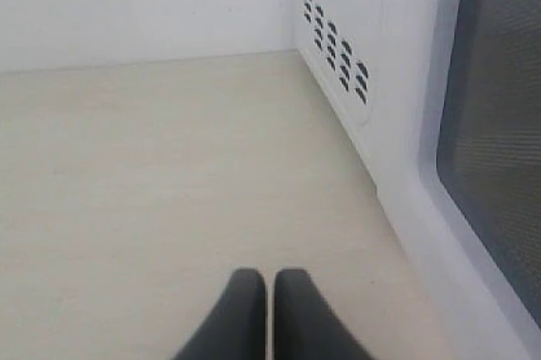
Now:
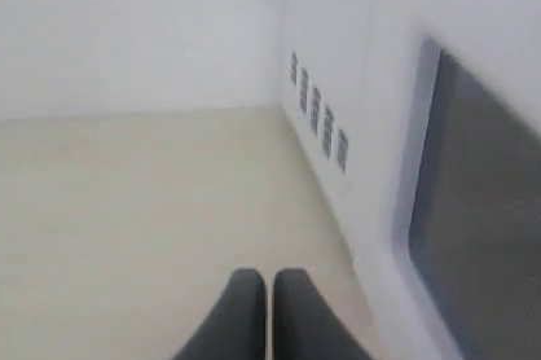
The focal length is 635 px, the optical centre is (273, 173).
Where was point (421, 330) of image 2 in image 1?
[452, 249]
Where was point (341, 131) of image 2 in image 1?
[359, 61]
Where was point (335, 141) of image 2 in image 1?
[353, 73]
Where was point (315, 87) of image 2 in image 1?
[330, 22]
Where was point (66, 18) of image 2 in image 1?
out of view
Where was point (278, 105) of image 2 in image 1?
[294, 48]
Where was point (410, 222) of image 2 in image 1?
[437, 144]
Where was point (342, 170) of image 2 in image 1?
[362, 100]
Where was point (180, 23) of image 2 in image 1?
out of view
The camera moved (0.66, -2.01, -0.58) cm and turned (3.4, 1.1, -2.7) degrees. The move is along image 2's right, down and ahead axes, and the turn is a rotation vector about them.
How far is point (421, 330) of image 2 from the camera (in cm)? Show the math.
In image 1: (452, 249)
Lens distortion: small
Without the rotation = (452, 249) rotated by (-3.4, -1.1, 2.7) degrees = (436, 295)
Parallax in y = 295 - 330 = -35 px
Pixels from centre = 295 - 173 = 122 px
Depth = (focal length × move down - pixels from centre × move ahead) / parallax = (635 × (-2.01) - 122 × (-0.58)) / (-35) = (-1276.35 - (-70.76)) / (-35) = -1205.59 / (-35) = 34.4 cm
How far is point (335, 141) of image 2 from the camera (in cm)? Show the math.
In image 1: (353, 73)
Lens distortion: small
Without the rotation = (353, 73) rotated by (-3.4, -1.1, 2.7) degrees = (344, 115)
Parallax in y = 115 - 141 = -26 px
Pixels from centre = 115 - 173 = -58 px
Depth = (focal length × move down - pixels from centre × move ahead) / parallax = (635 × (-2.01) - (-58) × (-0.58)) / (-26) = (-1276.35 - 33.64) / (-26) = -1309.99 / (-26) = 50.4 cm
